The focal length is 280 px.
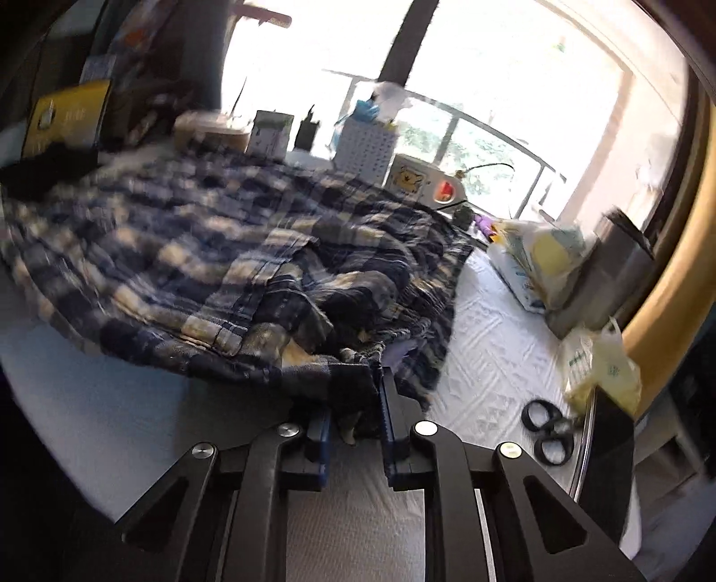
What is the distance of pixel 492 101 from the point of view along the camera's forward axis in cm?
135.8

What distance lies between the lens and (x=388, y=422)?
0.258 ft

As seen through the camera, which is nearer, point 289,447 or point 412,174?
point 289,447

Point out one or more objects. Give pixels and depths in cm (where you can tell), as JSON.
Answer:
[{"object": "table", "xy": [488, 358], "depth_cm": 19.6}, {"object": "pants", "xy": [215, 250]}, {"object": "metal container", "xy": [622, 264]}]

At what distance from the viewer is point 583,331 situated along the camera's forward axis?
0.20m

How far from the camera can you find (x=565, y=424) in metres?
0.15

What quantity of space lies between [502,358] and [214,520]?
0.719ft

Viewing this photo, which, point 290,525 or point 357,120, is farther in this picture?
point 357,120

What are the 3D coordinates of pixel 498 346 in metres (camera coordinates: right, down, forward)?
(0.118, 0.034, 0.211)

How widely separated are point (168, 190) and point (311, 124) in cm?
32.7

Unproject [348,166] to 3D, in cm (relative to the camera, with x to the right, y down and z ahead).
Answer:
(-1.8, -23.2, 41.4)

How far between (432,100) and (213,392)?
80.87 inches

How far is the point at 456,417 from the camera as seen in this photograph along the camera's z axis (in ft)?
0.48

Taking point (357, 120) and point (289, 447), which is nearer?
point (289, 447)

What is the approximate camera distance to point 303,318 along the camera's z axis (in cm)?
11.6

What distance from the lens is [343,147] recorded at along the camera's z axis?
1.301 ft

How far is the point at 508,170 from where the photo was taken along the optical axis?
166.2 cm

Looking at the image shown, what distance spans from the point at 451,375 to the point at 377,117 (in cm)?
40.1
